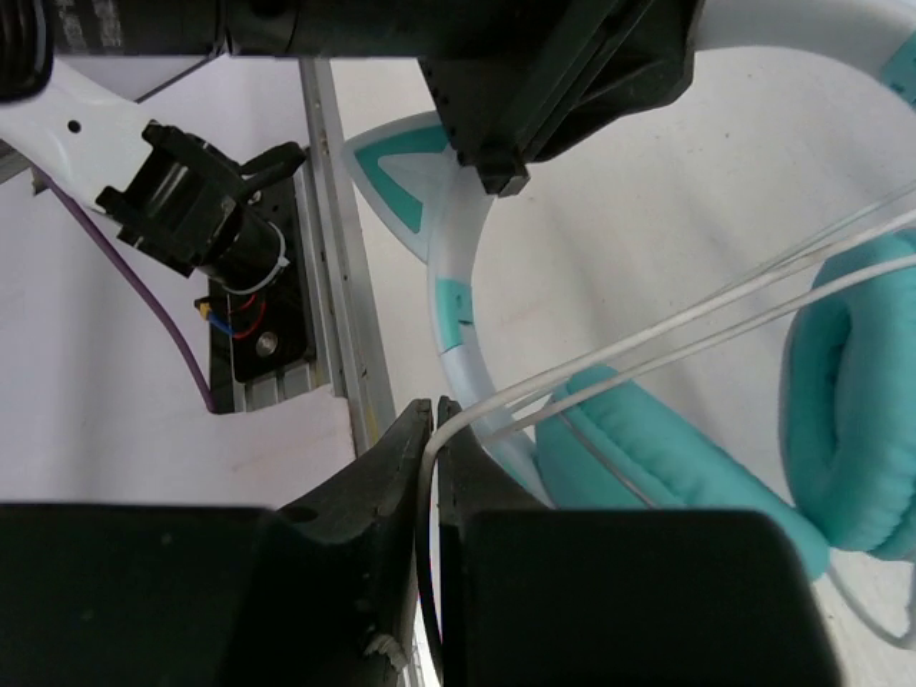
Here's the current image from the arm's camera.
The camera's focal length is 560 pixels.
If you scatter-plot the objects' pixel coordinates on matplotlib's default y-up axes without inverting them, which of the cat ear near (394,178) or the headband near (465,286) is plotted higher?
The headband.
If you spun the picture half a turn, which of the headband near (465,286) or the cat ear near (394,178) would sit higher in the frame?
The headband.
